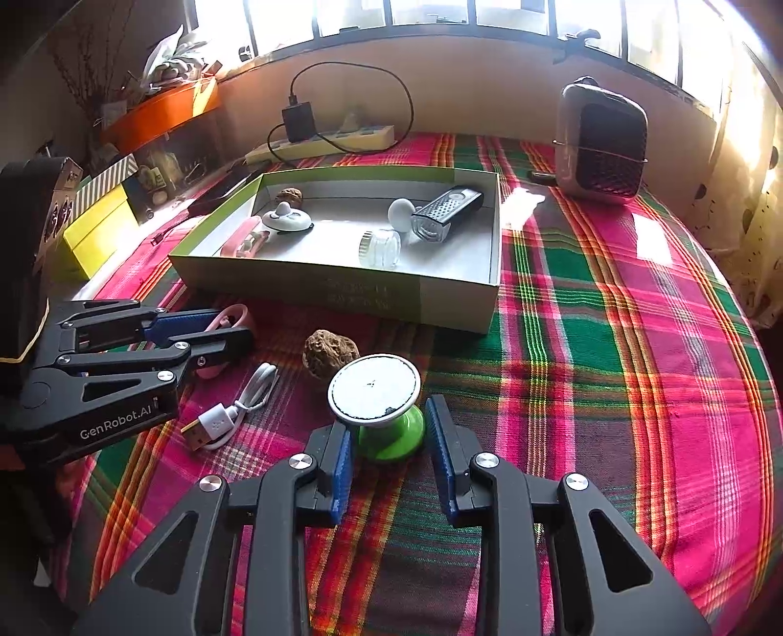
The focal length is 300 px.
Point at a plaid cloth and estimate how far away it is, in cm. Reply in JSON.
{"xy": [621, 367], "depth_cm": 13.3}
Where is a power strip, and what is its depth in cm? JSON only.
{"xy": [371, 138], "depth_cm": 38.1}
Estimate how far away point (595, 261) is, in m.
0.193
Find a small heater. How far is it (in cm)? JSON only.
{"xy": [602, 129], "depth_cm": 19.5}
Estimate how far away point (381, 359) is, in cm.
11.6
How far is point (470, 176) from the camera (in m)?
0.225
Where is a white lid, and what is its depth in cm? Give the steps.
Position in the image: (376, 387)
Opposite edges: (332, 410), (416, 368)
Size in the image = √((416 - 332)² + (410 - 368)²) = 94 px
Real size ≈ 3.4 cm
Depth = focal length × real size / size in the image = 300 × 3.4 / 94 = 10.9 cm
